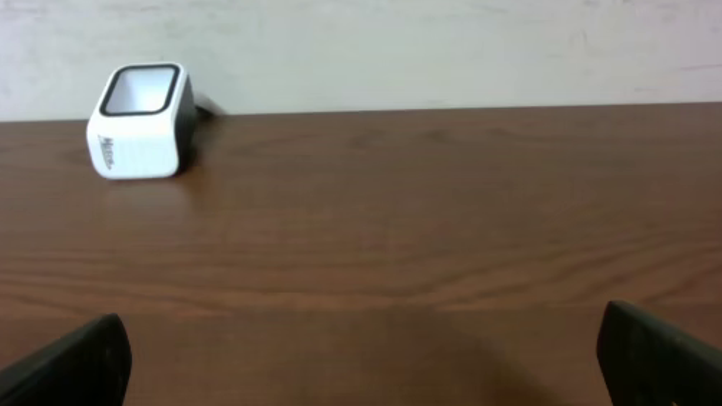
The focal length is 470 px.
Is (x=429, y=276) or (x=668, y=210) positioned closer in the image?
(x=429, y=276)

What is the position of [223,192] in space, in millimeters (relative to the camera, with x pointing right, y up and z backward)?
(-135, 10, -453)

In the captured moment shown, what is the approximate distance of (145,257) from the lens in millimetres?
375

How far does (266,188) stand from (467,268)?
210mm

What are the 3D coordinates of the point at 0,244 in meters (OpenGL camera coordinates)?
(-0.308, -0.036, -0.392)

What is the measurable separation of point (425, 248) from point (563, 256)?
0.106 metres

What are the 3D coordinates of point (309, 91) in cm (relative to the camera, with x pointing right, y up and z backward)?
(-6.7, 14.4, -59.3)

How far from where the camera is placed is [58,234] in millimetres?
403

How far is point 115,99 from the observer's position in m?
0.471

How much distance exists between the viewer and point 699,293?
1.076 ft

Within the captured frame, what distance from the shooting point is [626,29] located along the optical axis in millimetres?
556

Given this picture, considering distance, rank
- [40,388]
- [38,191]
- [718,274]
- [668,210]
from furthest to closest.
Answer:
1. [38,191]
2. [668,210]
3. [718,274]
4. [40,388]

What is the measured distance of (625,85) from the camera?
1.956 feet

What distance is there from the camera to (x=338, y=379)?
0.278m

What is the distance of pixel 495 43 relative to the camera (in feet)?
1.846

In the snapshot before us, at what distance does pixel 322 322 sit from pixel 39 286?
0.221m

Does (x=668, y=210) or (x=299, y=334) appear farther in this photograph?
(x=668, y=210)

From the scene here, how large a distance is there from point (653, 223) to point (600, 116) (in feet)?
0.750

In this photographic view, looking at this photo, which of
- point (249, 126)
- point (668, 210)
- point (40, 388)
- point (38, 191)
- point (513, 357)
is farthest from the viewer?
point (249, 126)

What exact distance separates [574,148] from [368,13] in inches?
11.06

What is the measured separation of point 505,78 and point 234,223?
387mm

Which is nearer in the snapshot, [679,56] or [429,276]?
[429,276]

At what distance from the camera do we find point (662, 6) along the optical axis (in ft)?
1.779
